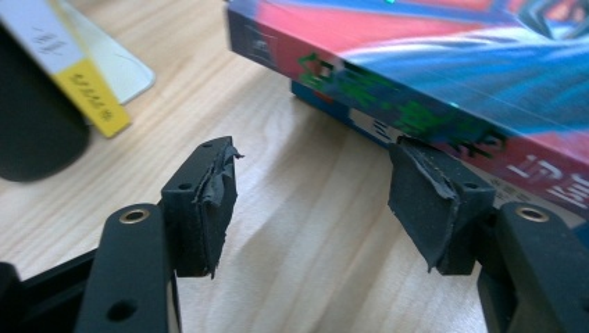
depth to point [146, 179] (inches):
5.2
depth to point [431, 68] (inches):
2.9
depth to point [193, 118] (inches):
5.9
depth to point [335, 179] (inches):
5.0
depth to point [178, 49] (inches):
7.0
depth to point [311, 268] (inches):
4.3
